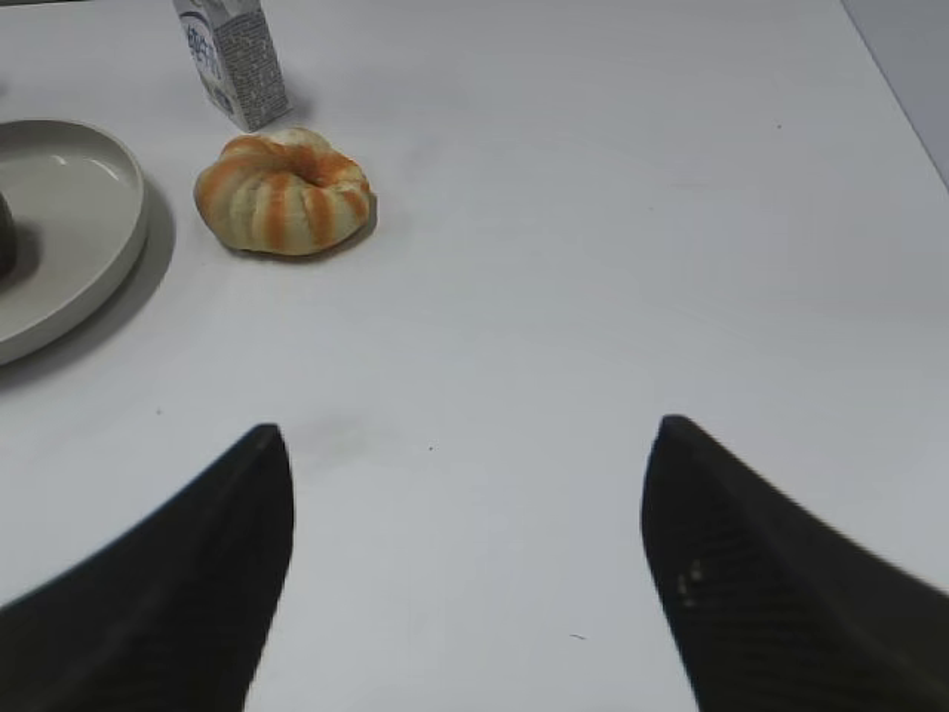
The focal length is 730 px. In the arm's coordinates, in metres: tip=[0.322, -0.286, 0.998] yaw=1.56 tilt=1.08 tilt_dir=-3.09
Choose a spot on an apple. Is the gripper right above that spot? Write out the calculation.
Apple: pixel (8, 236)
Spot straight below the gripper: below the picture
Gap right in the picture: about -0.291 m
Gap up in the picture: about 0.261 m
Picture right, in the arm's axes = (cos(yaw), sin(yaw)) = (cos(1.56), sin(1.56)) = (0.011, 1.000)
Picture up, in the arm's axes = (-sin(yaw), cos(yaw)) = (-1.000, 0.011)
Move = gap right * picture right + gap up * picture up = -0.291 * (0.011, 1.000) + 0.261 * (-1.000, 0.011) = (-0.264, -0.288) m
Goal = tip + move = (0.322, -0.286) + (-0.264, -0.288) = (0.058, -0.574) m
Length of the move = sqrt((-0.264)^2 + (-0.288)^2) = 0.391 m
Lined up (within 0.02 m)? 0.391 >= 0.02, so no
